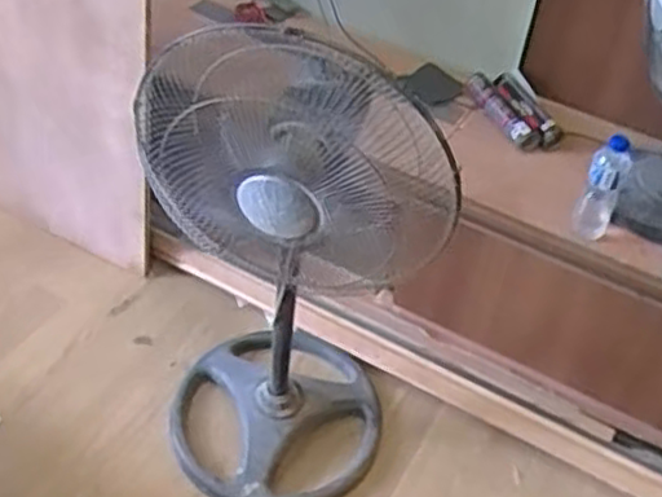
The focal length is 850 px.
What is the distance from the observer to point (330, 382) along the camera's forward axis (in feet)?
5.529

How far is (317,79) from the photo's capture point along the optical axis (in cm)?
111.2

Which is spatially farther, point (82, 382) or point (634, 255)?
point (82, 382)

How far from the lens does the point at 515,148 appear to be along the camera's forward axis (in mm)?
1664

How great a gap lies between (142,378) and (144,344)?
3.21 inches

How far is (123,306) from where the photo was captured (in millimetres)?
1848

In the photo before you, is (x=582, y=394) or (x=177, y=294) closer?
(x=582, y=394)

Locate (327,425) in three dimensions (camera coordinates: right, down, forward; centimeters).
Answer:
(-0.6, 33.7, 163.4)

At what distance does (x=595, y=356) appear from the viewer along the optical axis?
1.599 m

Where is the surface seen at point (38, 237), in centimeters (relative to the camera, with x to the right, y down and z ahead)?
(-68.1, -2.6, 197.7)

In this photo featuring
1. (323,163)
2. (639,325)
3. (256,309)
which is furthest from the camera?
(256,309)

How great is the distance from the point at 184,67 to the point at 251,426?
31.15 inches

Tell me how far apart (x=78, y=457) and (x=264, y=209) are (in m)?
0.791

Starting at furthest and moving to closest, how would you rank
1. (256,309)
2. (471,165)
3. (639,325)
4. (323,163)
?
(256,309) > (471,165) > (639,325) > (323,163)

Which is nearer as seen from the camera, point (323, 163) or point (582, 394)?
point (323, 163)

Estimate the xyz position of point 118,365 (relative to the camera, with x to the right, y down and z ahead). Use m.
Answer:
(-0.434, 0.238, 1.739)

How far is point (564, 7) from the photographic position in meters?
1.728

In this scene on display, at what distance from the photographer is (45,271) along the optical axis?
1.892 m

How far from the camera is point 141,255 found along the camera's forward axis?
192.8 cm

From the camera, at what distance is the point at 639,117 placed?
1826 mm

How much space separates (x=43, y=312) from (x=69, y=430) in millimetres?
294

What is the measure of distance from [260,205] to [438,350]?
31.77 inches

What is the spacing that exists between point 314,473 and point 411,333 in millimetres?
362
